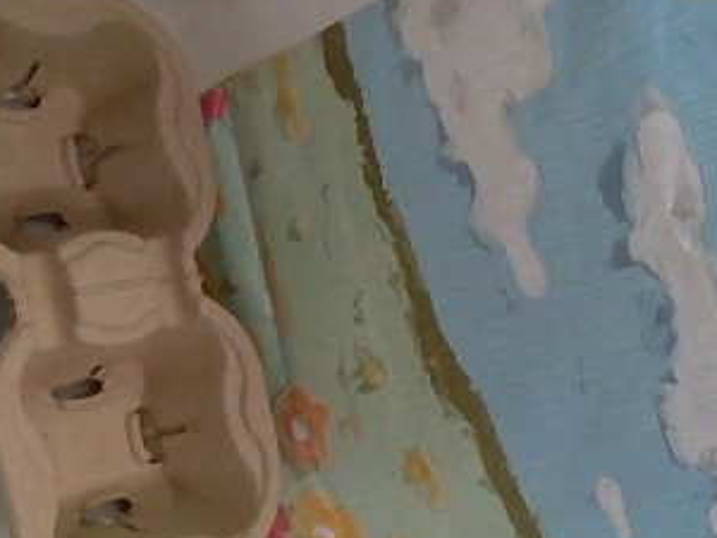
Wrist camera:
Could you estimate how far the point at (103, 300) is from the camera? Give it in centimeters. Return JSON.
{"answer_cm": 30.9}
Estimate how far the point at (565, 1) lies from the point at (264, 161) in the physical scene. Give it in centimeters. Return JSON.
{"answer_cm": 12.5}
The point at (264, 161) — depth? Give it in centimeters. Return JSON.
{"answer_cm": 33.9}
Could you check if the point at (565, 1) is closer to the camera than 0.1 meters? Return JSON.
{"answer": false}
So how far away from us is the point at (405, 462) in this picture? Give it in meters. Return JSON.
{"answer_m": 0.314}
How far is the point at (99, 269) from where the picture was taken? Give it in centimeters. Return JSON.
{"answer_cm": 30.9}
